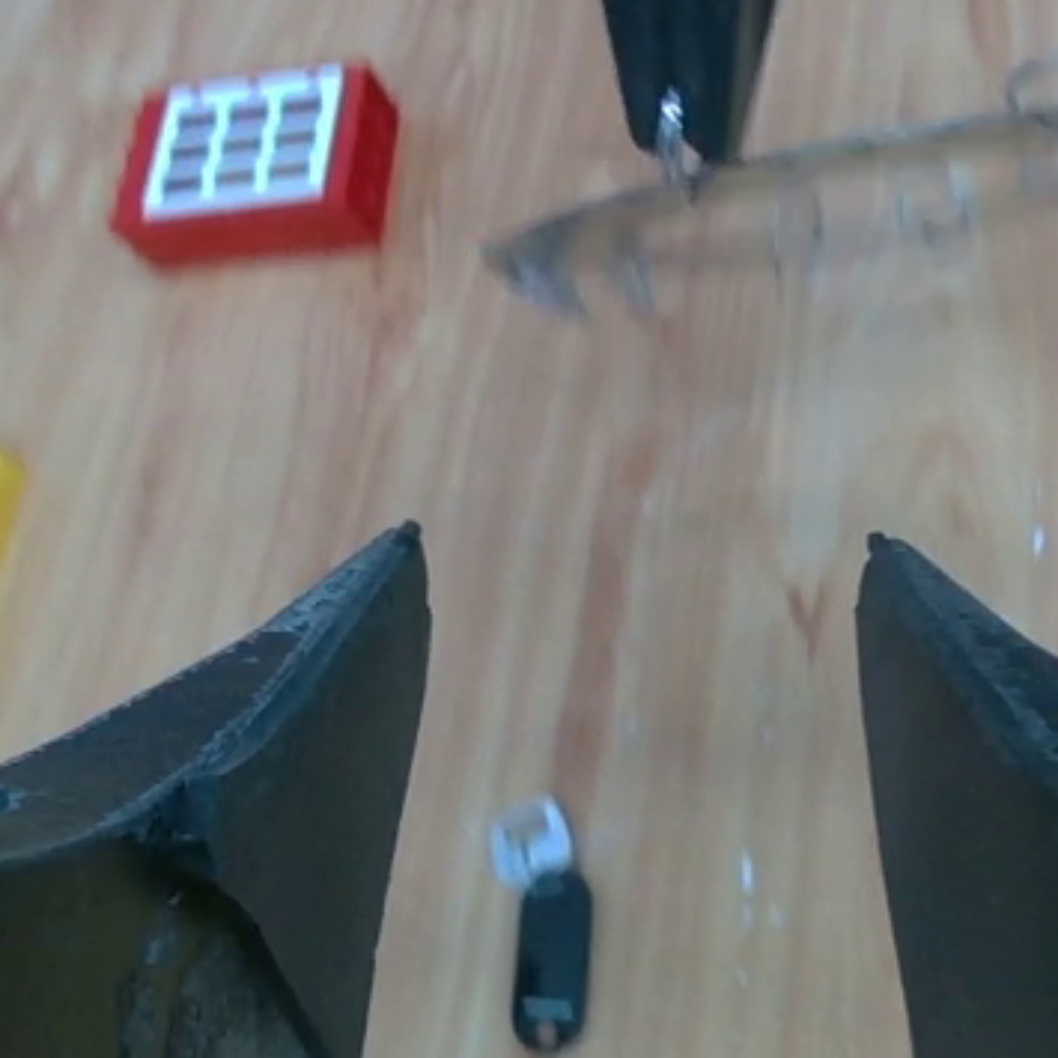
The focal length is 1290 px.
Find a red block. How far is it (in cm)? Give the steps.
Position in the image: (257, 168)
Endpoints: (124, 178), (394, 150)
Size in the image = √((394 - 124)² + (178 - 150)²) = 271 px
Actual size ≈ 10.2 cm
Distance from the camera = focal length × actual size / size in the image = 1290 × 10.2 / 271 = 48.6 cm
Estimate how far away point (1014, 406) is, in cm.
39.5
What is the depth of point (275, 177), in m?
0.464
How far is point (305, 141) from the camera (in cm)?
46.9
